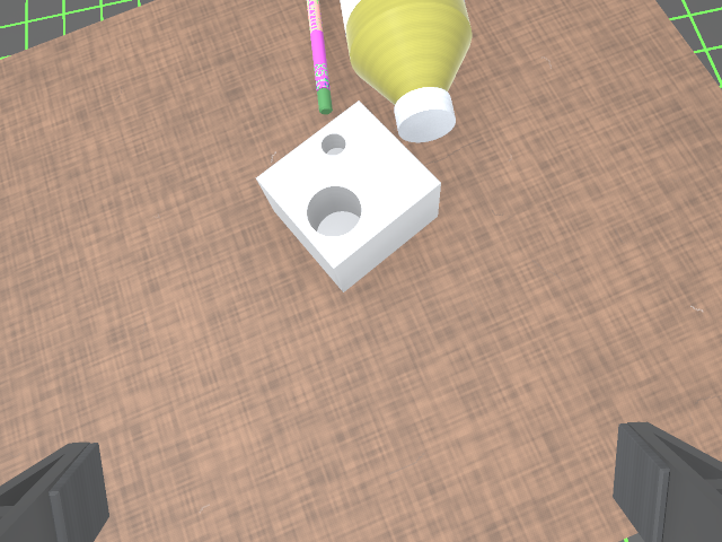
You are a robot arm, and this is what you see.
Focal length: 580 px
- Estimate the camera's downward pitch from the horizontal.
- 71 degrees.
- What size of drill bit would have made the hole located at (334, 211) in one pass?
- 27 mm.
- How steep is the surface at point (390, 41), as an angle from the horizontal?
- 42 degrees.
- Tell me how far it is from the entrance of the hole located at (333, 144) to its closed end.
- 14 mm.
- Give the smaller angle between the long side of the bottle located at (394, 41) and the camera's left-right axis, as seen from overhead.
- 82 degrees.
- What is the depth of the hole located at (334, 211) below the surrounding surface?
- 30 mm.
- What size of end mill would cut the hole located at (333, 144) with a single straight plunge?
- 12 mm.
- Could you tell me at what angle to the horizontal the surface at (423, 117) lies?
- 90 degrees.
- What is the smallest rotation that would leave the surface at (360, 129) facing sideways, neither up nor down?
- 90 degrees.
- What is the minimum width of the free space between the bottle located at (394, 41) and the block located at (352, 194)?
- 6 mm.
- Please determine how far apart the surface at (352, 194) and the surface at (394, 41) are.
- 79 mm.
